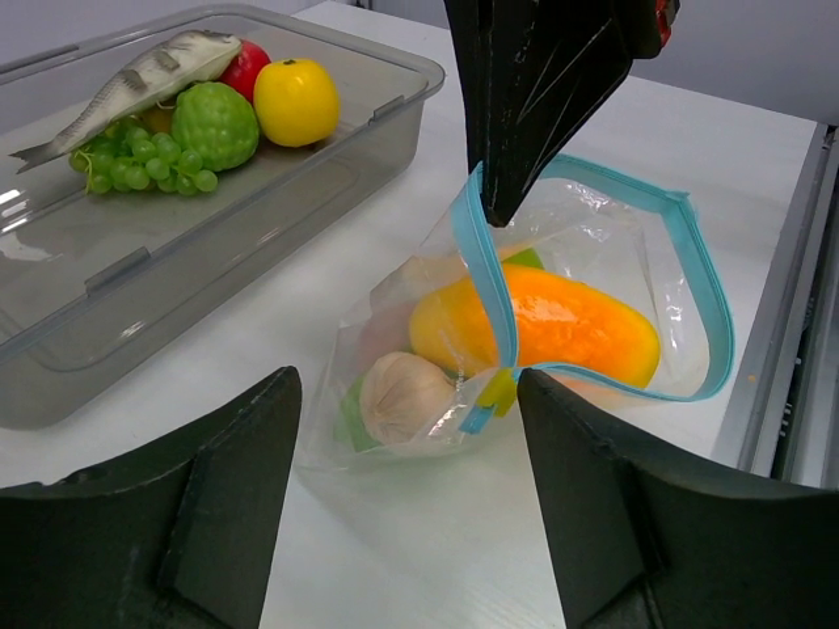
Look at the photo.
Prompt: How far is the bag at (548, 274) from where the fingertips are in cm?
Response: Roughly 11.7 cm.

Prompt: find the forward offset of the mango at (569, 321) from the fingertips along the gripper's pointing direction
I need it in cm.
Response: Around 6.2 cm to go.

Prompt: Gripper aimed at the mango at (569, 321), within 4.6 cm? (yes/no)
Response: no

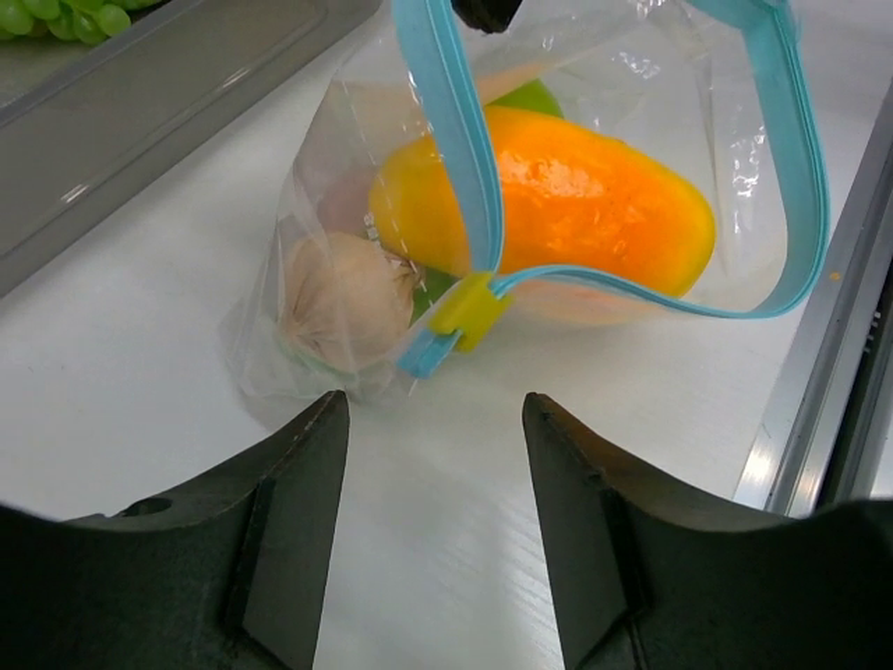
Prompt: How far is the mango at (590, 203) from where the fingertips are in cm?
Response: Roughly 7.8 cm.

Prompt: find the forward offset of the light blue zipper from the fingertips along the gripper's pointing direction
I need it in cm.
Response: Around 2.7 cm to go.

